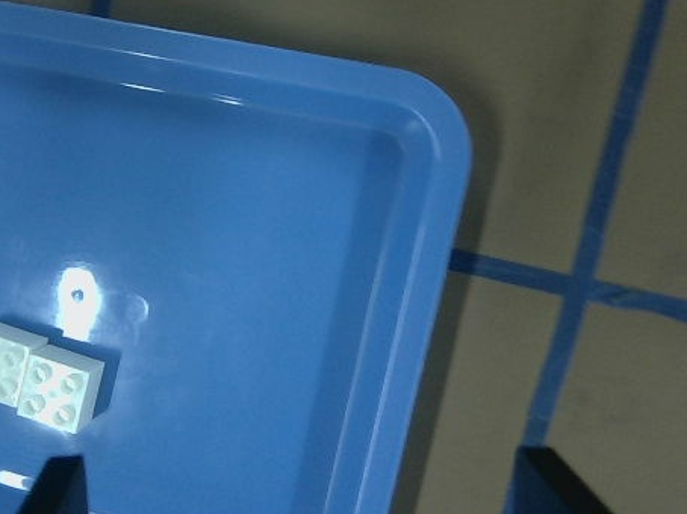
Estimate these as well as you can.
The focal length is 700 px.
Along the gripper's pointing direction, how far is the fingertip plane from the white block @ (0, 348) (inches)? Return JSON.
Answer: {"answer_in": 6.8}
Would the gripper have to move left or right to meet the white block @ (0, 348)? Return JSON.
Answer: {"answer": "left"}
